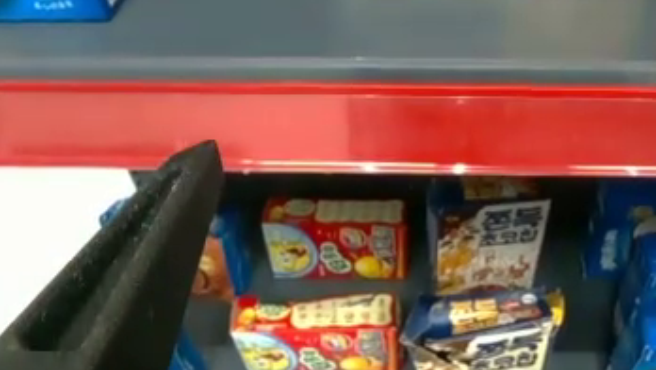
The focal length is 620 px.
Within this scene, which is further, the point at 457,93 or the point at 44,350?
the point at 457,93

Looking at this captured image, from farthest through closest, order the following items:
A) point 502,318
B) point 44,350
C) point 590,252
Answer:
point 590,252
point 502,318
point 44,350

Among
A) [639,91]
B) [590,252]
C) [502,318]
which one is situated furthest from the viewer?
[590,252]

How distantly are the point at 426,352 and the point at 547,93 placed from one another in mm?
257

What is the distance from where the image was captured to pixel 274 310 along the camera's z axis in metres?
0.564

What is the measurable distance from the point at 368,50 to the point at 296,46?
0.033 meters

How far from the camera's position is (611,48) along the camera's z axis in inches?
10.48

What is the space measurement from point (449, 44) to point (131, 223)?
20.6cm

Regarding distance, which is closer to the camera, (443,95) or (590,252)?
(443,95)

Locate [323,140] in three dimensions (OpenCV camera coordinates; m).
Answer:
(-0.001, -0.020, 0.280)

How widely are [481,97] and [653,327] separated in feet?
1.065

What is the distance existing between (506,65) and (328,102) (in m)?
0.079

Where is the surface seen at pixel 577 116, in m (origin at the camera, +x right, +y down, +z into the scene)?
(0.109, -0.030, 0.257)

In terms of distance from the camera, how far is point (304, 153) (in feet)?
0.933

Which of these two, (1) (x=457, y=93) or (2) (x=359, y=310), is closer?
(1) (x=457, y=93)

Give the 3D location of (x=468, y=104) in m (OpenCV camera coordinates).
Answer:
(0.062, -0.035, 0.263)

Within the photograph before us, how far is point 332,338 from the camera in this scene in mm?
562

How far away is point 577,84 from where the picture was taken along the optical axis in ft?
0.846

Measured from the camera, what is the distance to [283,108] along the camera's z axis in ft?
0.911

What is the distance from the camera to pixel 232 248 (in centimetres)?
63.8

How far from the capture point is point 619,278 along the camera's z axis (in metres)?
0.610

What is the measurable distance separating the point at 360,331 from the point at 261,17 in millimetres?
329

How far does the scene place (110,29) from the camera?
1.021 ft
